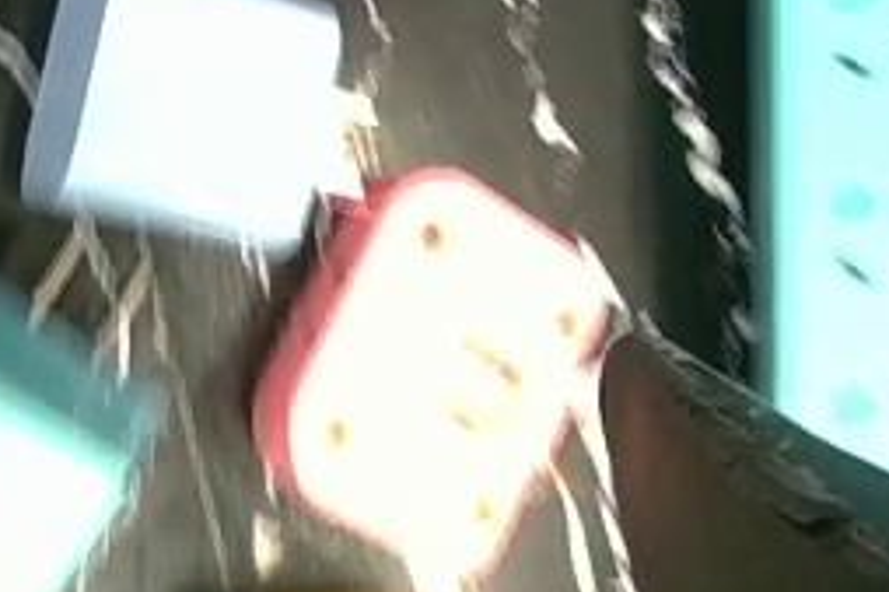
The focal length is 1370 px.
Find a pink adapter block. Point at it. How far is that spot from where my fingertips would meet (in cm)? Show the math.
Where the fingertips would meet: at (285, 372), depth ≈ 14.9 cm
Pink adapter block: at (411, 411), depth ≈ 25.1 cm
Ahead = object depth − fingertip depth = 25.1 − 14.9 = 10.2 cm
Right of the fingertips ≈ 2.2 cm
Down from the fingertips ≈ 2.1 cm
Distance = √(ahead² + right² + down²) = √(10.2² + 2.2² + 2.1²) = 10.6 cm
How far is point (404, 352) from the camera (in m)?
0.25
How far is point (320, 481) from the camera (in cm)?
24.3
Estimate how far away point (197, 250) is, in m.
0.25
